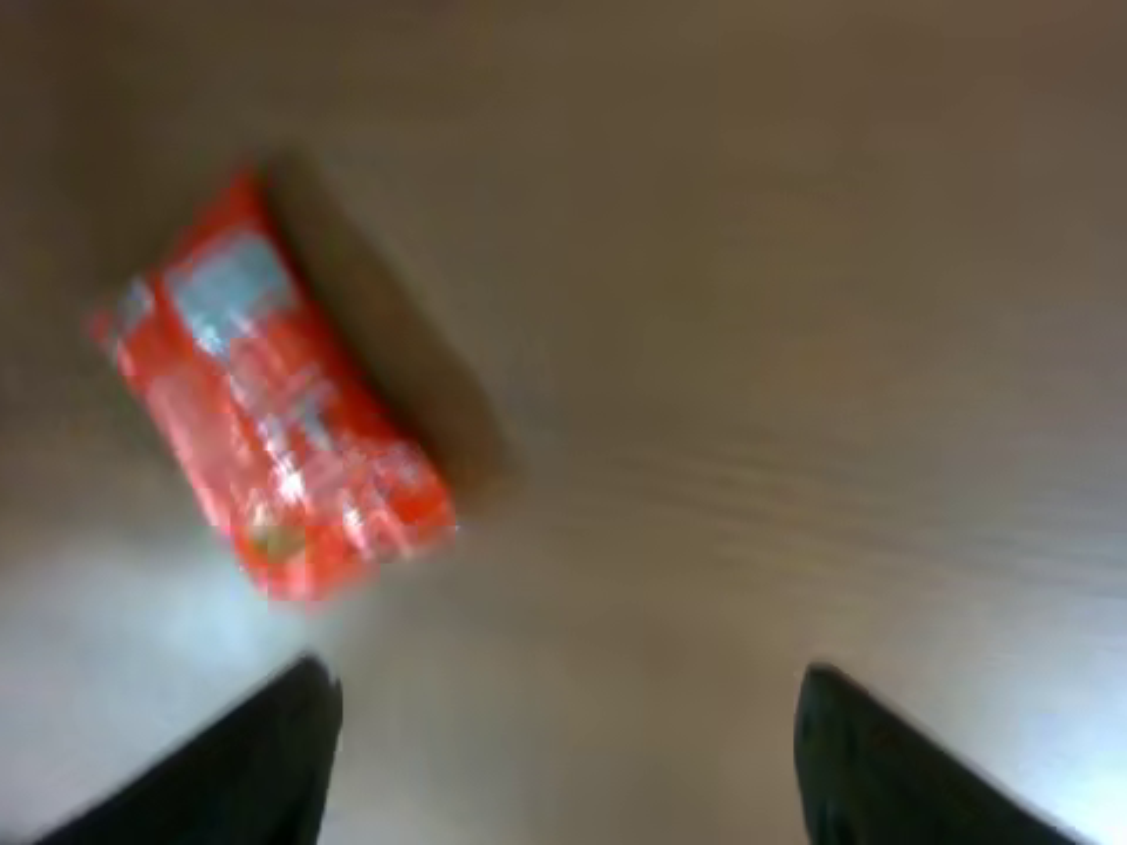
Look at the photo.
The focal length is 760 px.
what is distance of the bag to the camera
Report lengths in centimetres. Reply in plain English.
Relative to the camera, the bag sits at a depth of 29.9 centimetres.
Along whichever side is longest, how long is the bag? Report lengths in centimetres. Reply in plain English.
The longest measurement of the bag is around 15.2 centimetres.
